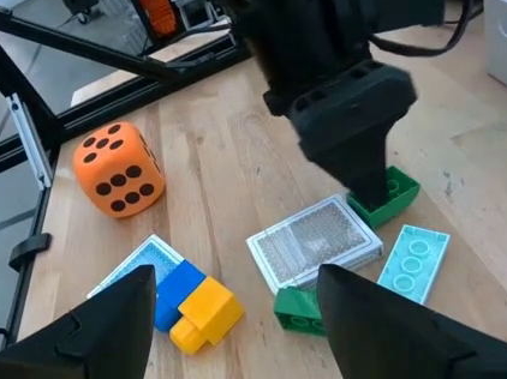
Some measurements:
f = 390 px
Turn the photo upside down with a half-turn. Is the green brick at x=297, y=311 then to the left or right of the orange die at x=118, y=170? left
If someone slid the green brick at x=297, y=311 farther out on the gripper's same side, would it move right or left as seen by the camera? right
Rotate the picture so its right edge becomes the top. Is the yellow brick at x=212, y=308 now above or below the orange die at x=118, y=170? above
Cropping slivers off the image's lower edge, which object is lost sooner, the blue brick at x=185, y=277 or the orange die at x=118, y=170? the blue brick
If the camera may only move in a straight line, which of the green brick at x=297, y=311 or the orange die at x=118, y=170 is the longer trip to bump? the orange die
